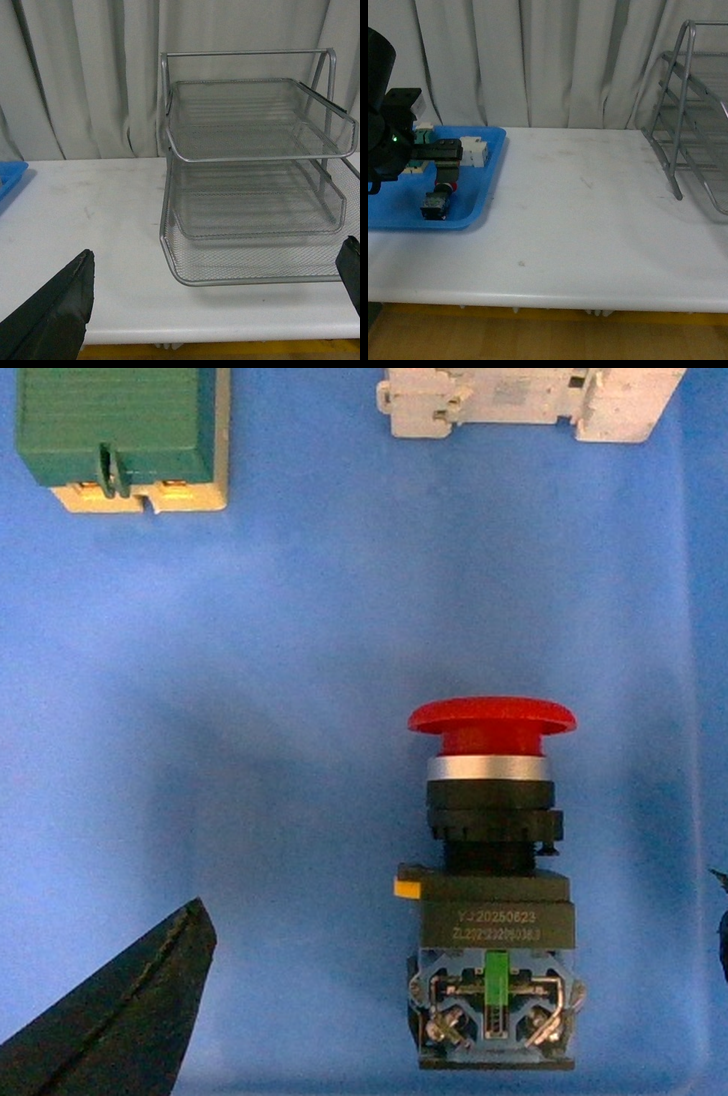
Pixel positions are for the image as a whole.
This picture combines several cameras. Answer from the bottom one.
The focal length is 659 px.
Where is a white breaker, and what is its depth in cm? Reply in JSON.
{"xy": [531, 397], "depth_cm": 17.5}
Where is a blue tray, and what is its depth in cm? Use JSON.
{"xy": [211, 779], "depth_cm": 17.0}
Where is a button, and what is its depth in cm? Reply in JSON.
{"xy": [490, 878], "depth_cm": 13.4}
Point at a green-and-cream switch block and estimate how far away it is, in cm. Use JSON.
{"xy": [121, 434], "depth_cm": 15.0}
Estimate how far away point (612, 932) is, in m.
0.165
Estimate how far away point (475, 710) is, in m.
0.135
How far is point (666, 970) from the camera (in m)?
0.164
